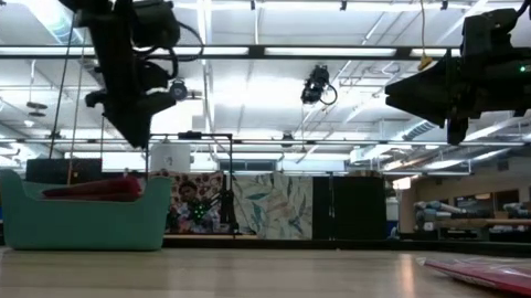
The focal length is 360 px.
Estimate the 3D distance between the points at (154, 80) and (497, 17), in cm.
45.2
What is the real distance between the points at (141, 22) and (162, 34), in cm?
3.8
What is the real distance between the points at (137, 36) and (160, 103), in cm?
11.7
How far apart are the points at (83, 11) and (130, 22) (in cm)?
7.3
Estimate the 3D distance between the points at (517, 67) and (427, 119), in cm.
10.1
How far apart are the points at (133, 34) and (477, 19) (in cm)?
44.1
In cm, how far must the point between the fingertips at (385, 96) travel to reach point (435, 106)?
6.0
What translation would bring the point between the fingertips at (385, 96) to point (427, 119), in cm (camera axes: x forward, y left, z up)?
-0.7, -5.1, -3.2
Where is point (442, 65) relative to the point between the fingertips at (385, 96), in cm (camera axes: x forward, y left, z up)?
-5.3, -4.1, 2.2
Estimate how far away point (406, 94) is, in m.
0.438
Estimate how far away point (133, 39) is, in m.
0.563
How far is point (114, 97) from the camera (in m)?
0.557
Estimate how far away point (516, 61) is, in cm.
39.5
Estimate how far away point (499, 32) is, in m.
0.403
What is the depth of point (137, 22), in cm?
53.9
